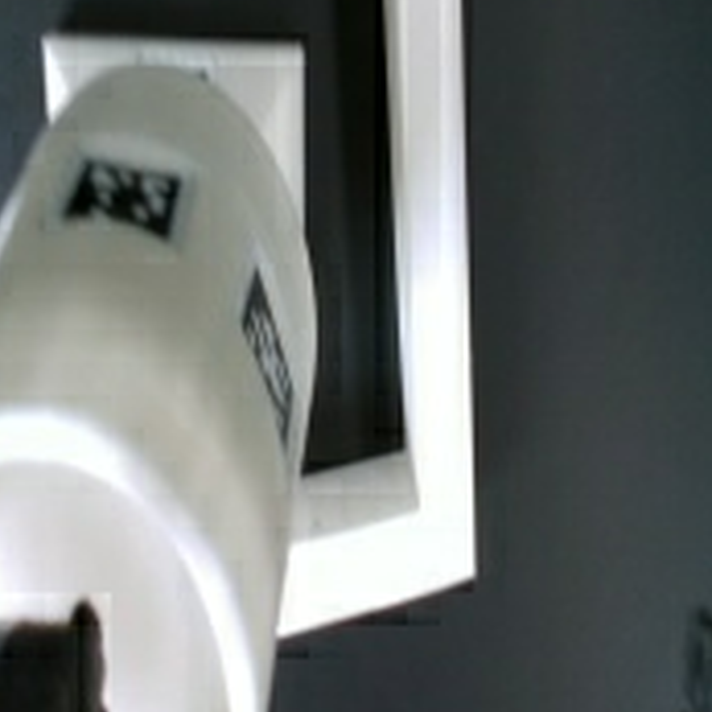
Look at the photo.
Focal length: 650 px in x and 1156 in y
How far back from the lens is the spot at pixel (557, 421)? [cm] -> 27.7cm.
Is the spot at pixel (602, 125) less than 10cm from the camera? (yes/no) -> No.
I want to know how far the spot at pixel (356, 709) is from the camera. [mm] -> 292mm.
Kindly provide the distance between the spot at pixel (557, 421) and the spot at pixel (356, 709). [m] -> 0.113m.
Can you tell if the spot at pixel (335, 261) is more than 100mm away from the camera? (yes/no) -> Yes.
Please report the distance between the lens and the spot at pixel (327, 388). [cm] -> 26.1cm.
